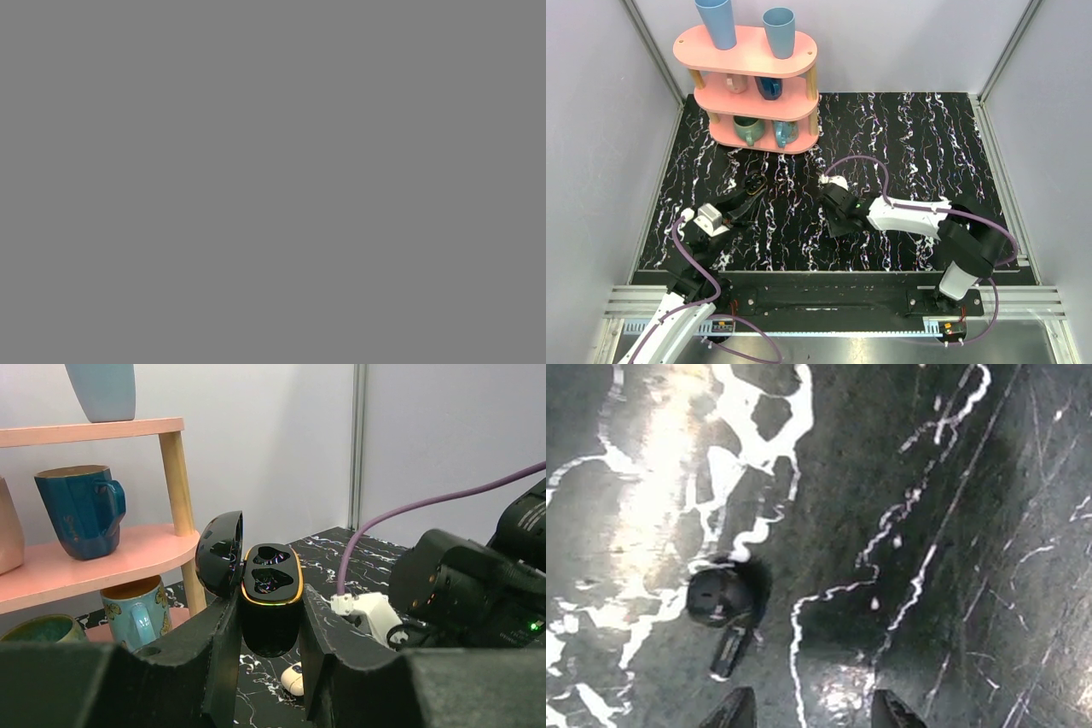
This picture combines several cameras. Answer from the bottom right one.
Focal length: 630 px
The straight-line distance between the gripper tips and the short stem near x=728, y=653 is 3.2cm.
